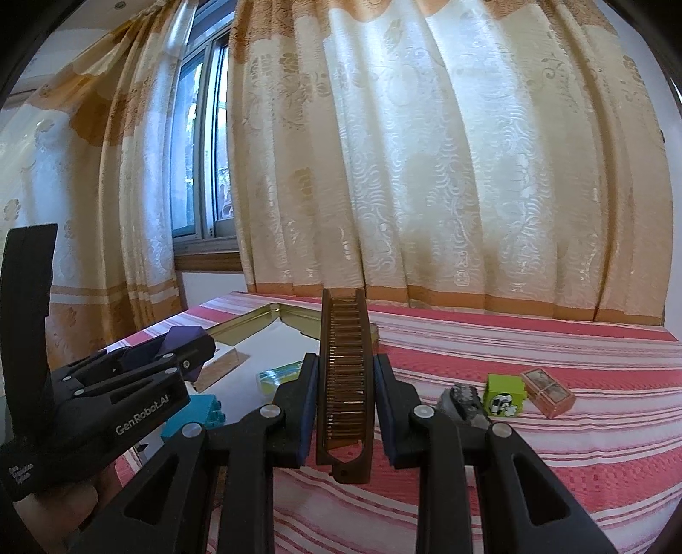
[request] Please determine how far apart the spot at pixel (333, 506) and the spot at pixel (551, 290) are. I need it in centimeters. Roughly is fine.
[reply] Around 49 cm, point to point.
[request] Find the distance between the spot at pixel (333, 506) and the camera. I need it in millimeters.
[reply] That's 139 mm.
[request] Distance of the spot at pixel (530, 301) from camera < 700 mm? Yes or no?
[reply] Yes
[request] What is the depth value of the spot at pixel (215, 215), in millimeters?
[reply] About 886 mm.
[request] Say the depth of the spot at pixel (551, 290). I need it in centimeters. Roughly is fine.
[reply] Roughly 38 cm from the viewpoint.
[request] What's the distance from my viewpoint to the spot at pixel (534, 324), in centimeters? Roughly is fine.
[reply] It's roughly 38 cm from the lens.
